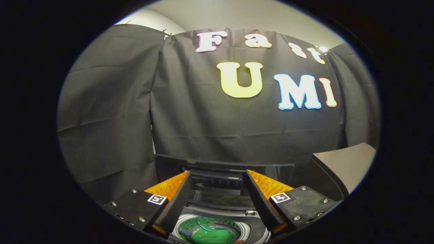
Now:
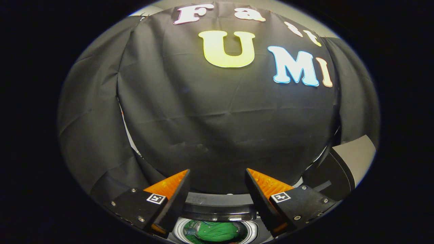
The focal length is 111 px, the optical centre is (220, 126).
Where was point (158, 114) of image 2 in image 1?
[182, 131]
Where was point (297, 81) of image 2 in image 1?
[300, 106]
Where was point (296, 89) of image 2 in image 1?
[299, 113]
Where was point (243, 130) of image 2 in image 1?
[251, 151]
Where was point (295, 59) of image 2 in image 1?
[298, 84]
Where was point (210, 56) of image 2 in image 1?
[226, 87]
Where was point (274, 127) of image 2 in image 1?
[279, 148]
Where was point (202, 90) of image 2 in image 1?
[219, 116]
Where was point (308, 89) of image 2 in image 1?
[310, 112]
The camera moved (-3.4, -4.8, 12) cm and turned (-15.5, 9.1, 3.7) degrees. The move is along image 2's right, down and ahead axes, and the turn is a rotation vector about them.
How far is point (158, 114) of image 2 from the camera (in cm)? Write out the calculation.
Match in image 1: (182, 131)
Lens distortion: too large to triangulate
Depth by eye ≈ 48.1 cm
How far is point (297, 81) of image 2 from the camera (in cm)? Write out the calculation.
Match in image 1: (300, 106)
Lens distortion: too large to triangulate
Depth by eye ≈ 52.8 cm
